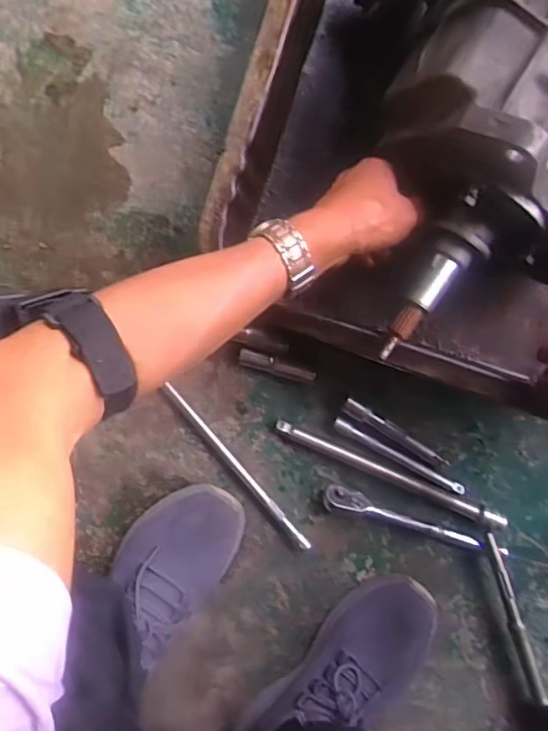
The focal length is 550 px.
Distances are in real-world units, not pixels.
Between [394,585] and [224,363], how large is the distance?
0.285 metres

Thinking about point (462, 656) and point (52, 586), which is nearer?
point (52, 586)

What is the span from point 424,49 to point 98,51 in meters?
0.340

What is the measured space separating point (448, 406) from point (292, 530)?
0.679 feet

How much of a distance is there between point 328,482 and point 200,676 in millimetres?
252

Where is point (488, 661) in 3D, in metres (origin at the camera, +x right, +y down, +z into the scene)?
(0.229, 0.315, 0.583)

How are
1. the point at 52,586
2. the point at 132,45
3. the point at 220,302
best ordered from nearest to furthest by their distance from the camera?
1. the point at 52,586
2. the point at 220,302
3. the point at 132,45

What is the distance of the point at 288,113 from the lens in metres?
0.534

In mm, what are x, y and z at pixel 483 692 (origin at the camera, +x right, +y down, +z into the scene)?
(225, 350, 589)

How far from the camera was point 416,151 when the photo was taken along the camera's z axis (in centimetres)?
40.5

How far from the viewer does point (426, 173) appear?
1.295ft

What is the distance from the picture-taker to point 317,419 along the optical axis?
572mm

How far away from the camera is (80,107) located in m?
0.561

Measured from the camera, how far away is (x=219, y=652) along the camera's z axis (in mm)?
593

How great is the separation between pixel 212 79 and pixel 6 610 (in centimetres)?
52.8

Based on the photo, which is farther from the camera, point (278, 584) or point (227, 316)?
point (278, 584)

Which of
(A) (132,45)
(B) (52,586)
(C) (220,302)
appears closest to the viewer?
(B) (52,586)

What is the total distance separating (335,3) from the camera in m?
0.522

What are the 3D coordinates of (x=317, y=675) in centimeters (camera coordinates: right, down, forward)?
(4.2, 29.9, 52.9)

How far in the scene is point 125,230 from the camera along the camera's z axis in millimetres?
569

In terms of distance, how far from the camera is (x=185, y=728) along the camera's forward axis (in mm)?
589

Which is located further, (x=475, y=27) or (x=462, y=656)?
(x=462, y=656)

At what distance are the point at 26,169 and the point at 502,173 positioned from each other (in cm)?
46.1
